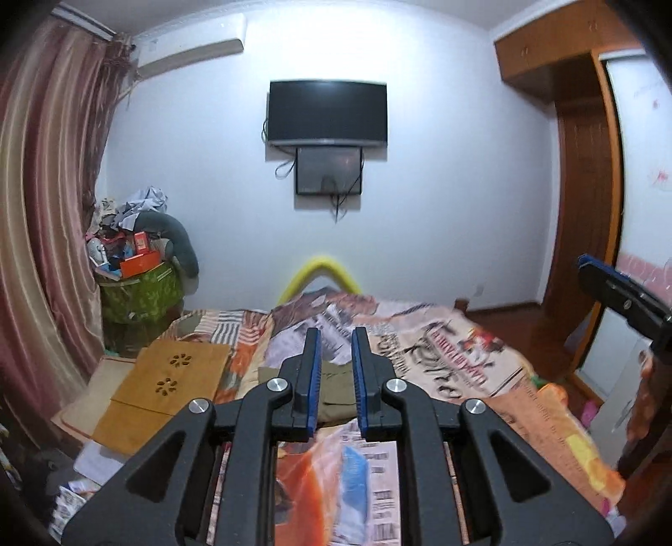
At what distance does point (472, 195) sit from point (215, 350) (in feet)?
6.134

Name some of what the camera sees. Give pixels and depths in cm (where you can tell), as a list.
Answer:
- wooden wardrobe (584,209)
- wooden lap table (167,386): 58.6 cm
- TV (327,111): 134.0 cm
- pants (336,388): 55.0 cm

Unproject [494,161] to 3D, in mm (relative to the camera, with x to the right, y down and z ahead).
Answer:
(1220, -845, 1604)

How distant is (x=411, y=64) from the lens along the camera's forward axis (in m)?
1.329

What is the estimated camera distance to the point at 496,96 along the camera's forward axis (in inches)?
56.31

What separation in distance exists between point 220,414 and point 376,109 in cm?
168.7

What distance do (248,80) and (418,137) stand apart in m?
1.203

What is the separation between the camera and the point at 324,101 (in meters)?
1.316

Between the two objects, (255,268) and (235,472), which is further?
(255,268)

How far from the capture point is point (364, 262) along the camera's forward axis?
173.9 centimetres

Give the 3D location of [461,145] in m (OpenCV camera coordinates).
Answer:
(0.897, -0.906, 1.547)

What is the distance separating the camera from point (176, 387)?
1.954 feet

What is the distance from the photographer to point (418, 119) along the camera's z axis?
1.470 m

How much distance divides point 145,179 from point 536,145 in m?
3.180

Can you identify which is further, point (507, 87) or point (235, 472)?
point (507, 87)

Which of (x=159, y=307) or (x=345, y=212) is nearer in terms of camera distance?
(x=159, y=307)

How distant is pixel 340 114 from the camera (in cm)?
135.1

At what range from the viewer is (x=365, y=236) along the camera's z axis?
168.4 centimetres
